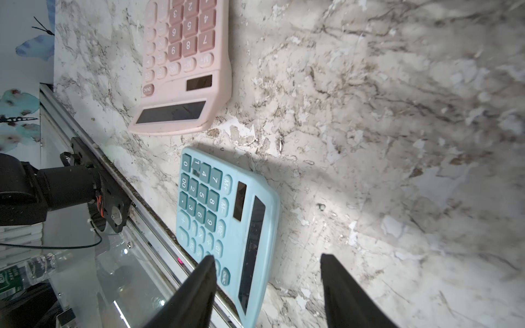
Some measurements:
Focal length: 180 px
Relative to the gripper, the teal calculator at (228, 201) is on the left.
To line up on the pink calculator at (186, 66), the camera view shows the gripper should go up.
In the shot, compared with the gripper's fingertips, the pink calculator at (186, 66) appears higher.
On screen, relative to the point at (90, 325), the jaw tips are higher.
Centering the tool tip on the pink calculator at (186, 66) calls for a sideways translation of 7 centimetres to the left.
